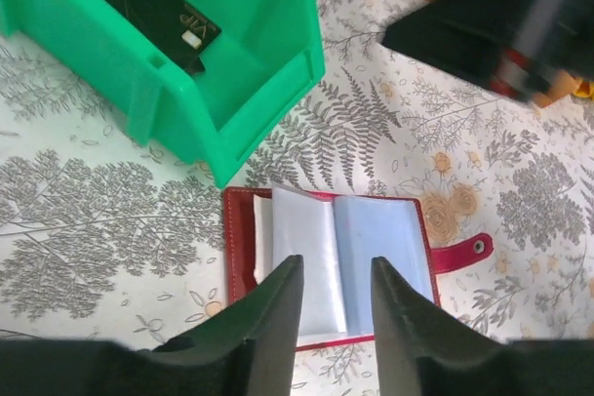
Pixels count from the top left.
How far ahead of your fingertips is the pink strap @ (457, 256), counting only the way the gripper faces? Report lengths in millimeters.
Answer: 103 mm
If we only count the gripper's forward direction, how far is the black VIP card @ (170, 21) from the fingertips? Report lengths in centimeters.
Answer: 19.0 cm
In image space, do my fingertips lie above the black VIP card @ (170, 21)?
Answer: No
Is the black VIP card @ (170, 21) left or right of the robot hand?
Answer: Left
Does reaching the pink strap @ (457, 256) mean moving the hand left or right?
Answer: Right
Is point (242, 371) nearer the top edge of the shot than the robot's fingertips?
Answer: No
